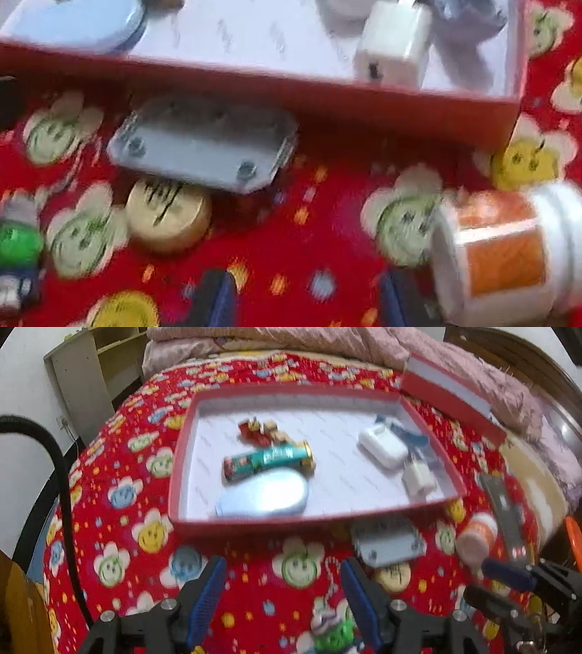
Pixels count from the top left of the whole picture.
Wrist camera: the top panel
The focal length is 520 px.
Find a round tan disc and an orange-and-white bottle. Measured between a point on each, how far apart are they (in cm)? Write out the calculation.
Round tan disc: pixel (169, 213), depth: about 17.6 cm
Orange-and-white bottle: pixel (513, 254), depth: about 12.9 cm
Offset in the image plane: about 10.3 cm
Depth offset = 17.6 - 12.9 = 4.7 cm
Total distance = sqrt(offset in the image plane^2 + depth offset^2) = sqrt(10.3^2 + 4.7^2) = 11.3 cm
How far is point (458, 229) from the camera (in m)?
0.135
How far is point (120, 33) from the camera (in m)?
0.229
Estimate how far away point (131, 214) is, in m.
0.177
